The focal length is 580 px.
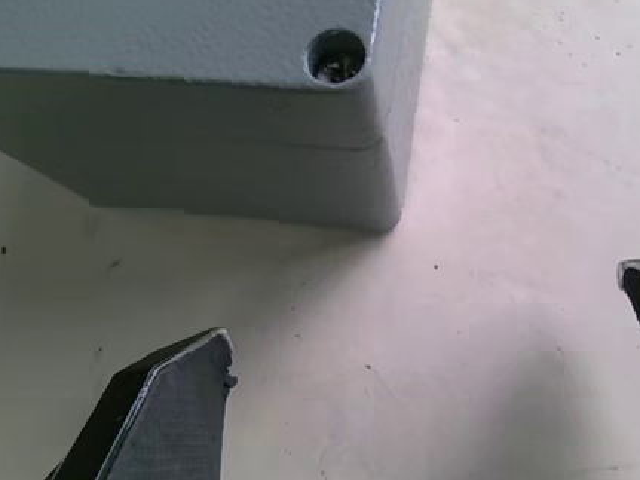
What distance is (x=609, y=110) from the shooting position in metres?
0.130

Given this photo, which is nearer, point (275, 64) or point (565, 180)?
point (275, 64)

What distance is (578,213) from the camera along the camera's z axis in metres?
0.122

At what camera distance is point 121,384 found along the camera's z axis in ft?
0.258

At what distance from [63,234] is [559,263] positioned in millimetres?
108

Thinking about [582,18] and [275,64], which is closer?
[275,64]

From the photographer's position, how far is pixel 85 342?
0.125 metres

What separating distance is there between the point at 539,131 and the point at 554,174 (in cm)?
1.1

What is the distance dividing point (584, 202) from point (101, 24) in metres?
0.099

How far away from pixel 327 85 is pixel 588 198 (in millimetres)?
79

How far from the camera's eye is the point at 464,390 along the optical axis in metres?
0.112

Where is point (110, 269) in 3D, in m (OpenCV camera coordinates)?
(-0.045, 0.007, 0.129)

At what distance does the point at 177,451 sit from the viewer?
0.081m

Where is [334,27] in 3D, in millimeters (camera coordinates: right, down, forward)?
(2, -26, 72)

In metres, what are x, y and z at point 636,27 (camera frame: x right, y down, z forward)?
(0.077, -0.052, 0.136)

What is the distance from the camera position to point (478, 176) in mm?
128

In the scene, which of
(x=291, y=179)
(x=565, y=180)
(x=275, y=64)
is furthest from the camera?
(x=565, y=180)

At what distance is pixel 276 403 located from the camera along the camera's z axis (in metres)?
0.116

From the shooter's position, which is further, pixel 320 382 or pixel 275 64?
pixel 320 382

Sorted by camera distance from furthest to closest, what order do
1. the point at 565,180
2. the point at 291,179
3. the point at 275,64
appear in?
the point at 565,180 > the point at 291,179 > the point at 275,64

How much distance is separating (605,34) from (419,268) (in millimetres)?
75

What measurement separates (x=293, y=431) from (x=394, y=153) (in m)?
0.058

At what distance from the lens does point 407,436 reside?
111mm
